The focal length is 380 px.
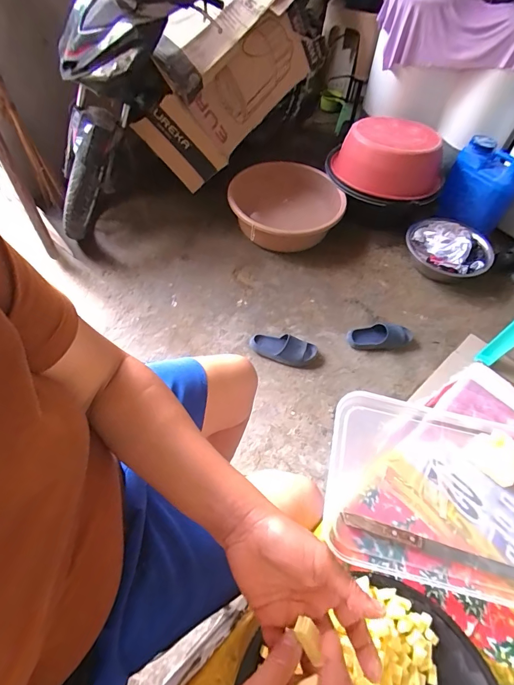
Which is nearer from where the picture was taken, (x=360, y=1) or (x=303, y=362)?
(x=303, y=362)

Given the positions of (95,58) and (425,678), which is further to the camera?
(95,58)

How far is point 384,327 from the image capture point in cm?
158.8

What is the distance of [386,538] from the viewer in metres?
0.498

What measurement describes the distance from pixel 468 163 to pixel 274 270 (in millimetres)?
1113

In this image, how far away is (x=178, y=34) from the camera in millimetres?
1423

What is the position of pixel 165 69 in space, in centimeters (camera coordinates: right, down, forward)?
(-34.9, -104.6, 144.9)

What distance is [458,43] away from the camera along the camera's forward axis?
172.3cm

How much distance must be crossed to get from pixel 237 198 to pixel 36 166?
2.980 ft

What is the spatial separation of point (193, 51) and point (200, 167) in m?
0.419

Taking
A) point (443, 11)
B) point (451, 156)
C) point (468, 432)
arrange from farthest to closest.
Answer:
1. point (451, 156)
2. point (443, 11)
3. point (468, 432)

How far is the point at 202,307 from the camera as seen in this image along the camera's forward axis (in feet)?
5.314

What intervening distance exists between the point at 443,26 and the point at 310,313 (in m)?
1.380

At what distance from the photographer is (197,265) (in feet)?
5.793

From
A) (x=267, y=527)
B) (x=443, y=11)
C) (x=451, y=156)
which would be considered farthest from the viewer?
(x=451, y=156)

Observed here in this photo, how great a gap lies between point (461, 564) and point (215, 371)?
45.7 cm

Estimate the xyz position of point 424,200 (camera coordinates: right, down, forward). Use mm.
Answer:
(823, -696, 1859)

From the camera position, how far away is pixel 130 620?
1.366 ft

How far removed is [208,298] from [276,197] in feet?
1.975

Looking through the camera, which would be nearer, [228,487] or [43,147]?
[228,487]

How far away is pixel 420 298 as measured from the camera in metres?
1.730

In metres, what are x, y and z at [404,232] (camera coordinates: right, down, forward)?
(0.752, -0.562, 1.929)

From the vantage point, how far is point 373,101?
2.133 meters
